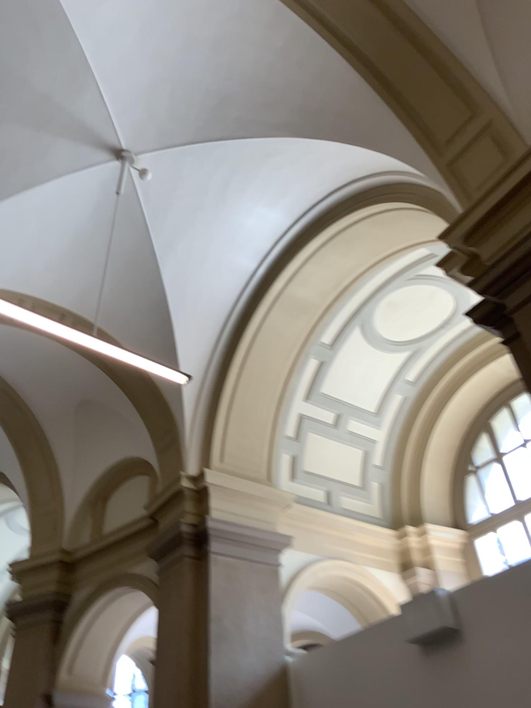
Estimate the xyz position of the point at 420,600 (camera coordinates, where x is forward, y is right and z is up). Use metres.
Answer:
(4.43, 1.16, -1.87)

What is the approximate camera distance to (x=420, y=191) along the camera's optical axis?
14.7 feet

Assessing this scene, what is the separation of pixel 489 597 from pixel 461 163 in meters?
2.96

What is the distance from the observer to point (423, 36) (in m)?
4.09

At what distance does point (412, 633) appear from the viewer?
4.28 meters

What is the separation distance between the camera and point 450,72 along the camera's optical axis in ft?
13.2

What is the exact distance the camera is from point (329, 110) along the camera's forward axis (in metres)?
4.68

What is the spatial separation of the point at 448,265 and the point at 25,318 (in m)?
2.76

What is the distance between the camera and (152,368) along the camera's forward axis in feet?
13.6

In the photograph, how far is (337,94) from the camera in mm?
4586

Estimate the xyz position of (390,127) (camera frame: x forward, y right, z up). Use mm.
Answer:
(4402, 925, 1688)

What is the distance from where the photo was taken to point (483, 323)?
12.1 ft

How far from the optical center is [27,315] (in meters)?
3.79

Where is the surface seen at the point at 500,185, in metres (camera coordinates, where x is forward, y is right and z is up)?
(3.55, 1.41, 1.01)
